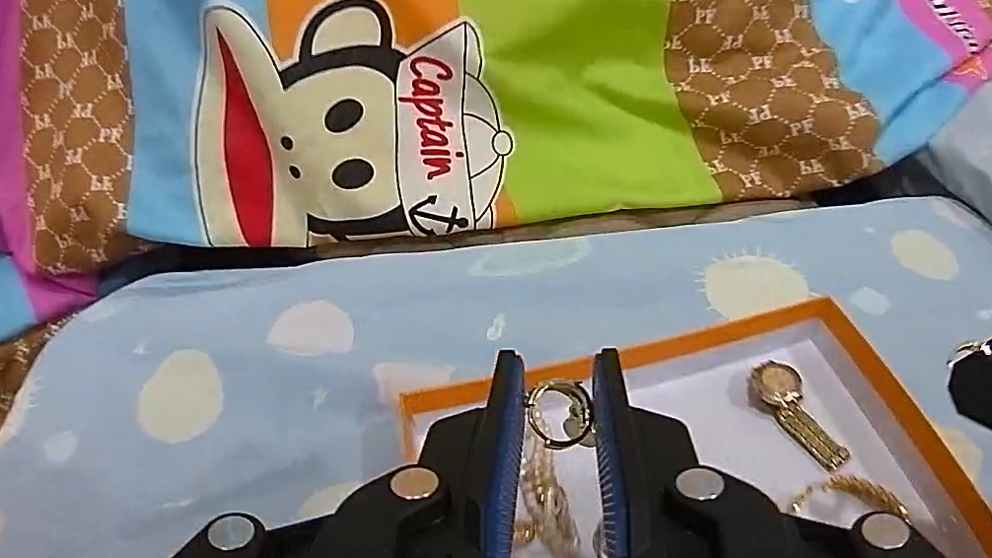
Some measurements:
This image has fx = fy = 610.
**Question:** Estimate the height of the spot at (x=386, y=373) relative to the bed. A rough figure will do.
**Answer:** Its height is 0 in.

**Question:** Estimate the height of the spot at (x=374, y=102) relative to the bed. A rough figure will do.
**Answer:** It's 2 in up.

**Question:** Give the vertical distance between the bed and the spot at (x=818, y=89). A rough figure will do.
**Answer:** Its height is 2 in.

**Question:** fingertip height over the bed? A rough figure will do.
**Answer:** The tips are 5 in up.

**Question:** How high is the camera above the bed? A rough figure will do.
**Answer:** It's 9 in up.

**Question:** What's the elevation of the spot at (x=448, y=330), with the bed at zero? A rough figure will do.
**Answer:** It's 0 in up.

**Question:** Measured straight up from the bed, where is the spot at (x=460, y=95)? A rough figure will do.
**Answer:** It's 2 in up.

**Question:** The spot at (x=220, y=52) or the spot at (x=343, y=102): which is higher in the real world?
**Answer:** The spot at (x=220, y=52) is higher.

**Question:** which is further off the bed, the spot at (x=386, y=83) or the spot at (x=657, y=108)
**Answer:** The spot at (x=386, y=83) is higher.

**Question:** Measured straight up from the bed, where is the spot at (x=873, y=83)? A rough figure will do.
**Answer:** It's 2 in up.

